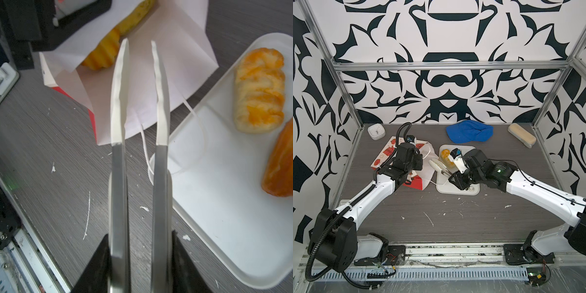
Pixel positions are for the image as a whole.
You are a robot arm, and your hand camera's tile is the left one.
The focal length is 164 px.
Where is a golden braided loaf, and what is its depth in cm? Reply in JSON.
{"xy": [259, 90], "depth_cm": 22.2}
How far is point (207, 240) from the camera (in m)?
0.237
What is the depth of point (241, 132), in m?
0.255
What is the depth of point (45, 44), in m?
0.138
